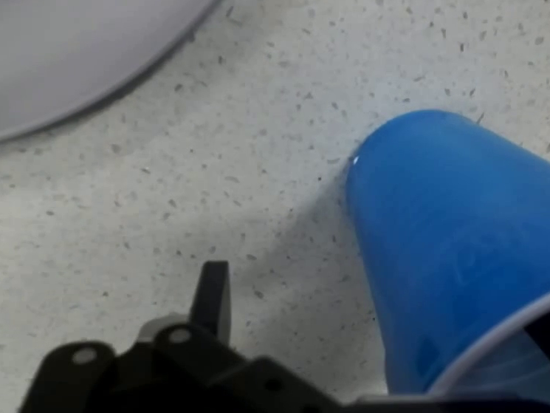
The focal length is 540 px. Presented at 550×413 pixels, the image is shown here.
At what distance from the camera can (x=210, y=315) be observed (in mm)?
125

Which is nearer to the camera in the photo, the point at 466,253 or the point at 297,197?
the point at 466,253

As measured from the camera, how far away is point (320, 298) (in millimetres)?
235

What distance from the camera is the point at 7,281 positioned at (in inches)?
7.98

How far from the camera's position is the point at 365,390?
0.879 feet

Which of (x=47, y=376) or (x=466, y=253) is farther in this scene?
(x=466, y=253)

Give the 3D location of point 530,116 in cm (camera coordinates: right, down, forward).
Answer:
(9.9, -3.5, 20.9)

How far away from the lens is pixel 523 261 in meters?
0.108

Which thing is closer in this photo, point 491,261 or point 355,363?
point 491,261

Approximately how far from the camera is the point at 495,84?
20.0 cm

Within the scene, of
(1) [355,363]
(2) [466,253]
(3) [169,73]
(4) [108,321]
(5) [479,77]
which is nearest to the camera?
(2) [466,253]

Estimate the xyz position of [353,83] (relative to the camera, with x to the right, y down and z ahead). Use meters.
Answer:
(0.027, -0.043, 0.190)

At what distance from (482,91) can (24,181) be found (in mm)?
167

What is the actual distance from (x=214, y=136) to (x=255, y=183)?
24 mm

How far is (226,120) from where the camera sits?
0.617ft

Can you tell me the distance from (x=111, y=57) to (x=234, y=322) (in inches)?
4.83

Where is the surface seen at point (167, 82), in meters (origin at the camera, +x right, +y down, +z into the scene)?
(-0.036, -0.041, 0.178)

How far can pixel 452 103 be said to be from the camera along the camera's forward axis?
0.200 meters

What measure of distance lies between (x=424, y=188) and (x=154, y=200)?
0.098 meters

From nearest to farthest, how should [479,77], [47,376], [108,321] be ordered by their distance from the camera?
1. [47,376]
2. [479,77]
3. [108,321]

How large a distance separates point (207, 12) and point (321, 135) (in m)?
0.063

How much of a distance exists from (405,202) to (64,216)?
0.121 m

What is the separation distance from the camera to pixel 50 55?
0.159 m
